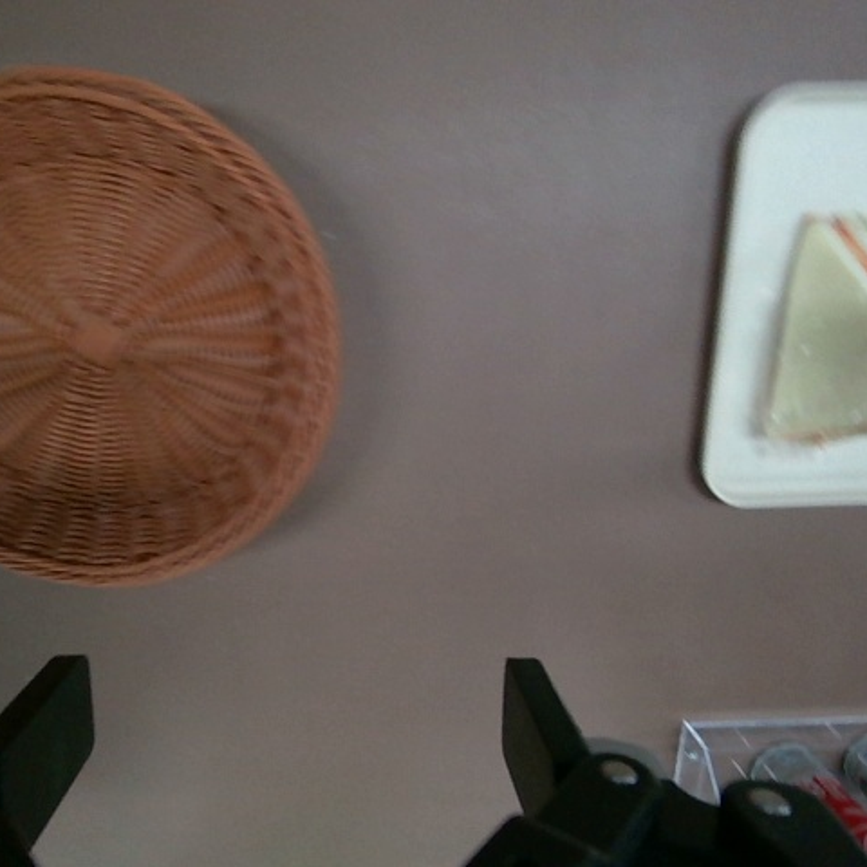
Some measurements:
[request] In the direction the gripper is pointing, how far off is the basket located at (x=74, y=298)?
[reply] 0.288 meters from the fingertips.
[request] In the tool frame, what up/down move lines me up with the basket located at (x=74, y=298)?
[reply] Move the gripper 0.095 meters up.
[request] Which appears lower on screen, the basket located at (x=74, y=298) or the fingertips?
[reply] In the image, the fingertips appear lower than the basket located at (x=74, y=298).
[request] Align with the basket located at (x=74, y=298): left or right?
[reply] For the basket located at (x=74, y=298), it's left.
